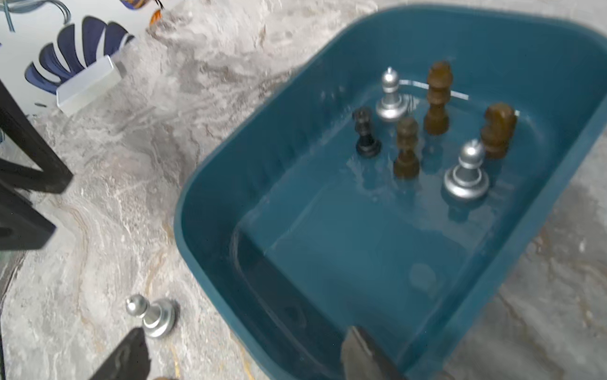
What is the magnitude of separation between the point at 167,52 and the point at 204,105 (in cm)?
17.6

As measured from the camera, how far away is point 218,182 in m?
0.22

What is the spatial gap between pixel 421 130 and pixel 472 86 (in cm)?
4.7

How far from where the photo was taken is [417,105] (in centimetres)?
28.0

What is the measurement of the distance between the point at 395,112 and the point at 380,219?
0.09 meters

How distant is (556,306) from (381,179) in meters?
0.11

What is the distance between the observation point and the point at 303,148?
0.28 m

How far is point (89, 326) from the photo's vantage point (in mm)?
235

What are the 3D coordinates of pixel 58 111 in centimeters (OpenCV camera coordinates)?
(-40.1, -11.9, 44.8)

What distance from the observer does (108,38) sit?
561mm

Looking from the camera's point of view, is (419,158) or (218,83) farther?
(218,83)

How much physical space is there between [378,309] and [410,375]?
7.7 cm

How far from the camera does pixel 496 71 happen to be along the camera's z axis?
24.5 cm

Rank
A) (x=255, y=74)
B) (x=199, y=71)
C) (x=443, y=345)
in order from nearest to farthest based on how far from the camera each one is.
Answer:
(x=443, y=345)
(x=255, y=74)
(x=199, y=71)

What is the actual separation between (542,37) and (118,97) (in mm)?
469

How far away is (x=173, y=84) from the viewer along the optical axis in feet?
1.33

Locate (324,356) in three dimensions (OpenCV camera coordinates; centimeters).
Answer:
(1.0, 8.9, 19.4)

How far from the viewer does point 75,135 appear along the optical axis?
1.298 feet

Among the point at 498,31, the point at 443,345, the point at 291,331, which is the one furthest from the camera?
the point at 498,31

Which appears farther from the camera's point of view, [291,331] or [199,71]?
[199,71]

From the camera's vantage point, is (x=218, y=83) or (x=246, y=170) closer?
(x=246, y=170)

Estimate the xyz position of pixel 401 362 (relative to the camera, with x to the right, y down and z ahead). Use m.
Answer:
(0.050, 0.085, 0.187)

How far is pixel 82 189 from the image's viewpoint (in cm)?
32.7
